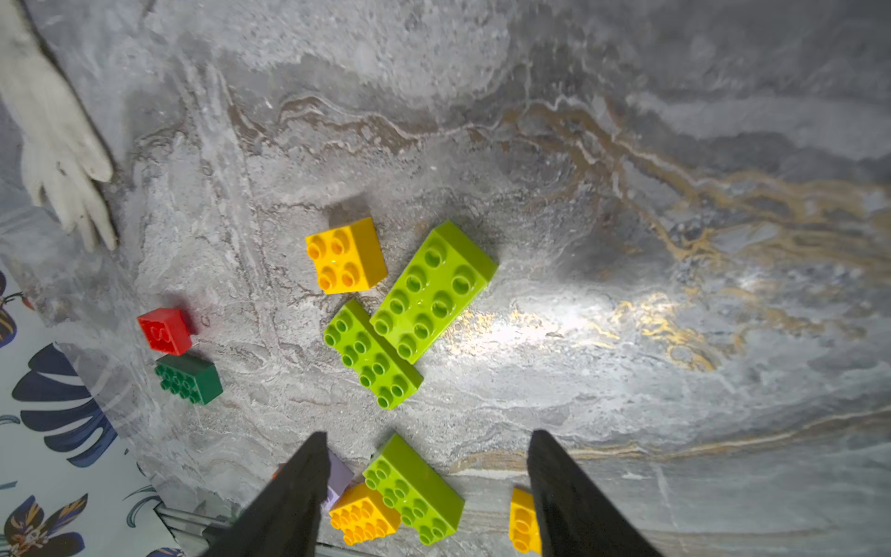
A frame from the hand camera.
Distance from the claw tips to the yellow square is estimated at 3.8 in.
